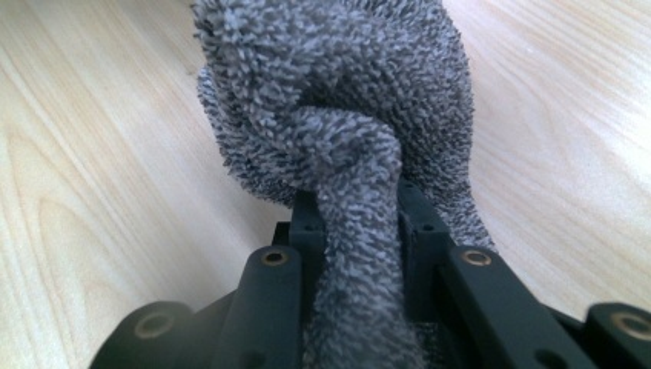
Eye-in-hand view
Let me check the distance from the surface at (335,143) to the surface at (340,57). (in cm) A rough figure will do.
2 centimeters
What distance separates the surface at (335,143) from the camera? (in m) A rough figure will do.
0.08 meters
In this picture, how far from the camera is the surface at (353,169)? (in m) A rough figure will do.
0.08 meters
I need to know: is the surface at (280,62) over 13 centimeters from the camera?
no
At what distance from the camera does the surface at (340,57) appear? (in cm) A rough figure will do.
8 centimeters
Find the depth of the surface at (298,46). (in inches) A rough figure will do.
3 inches
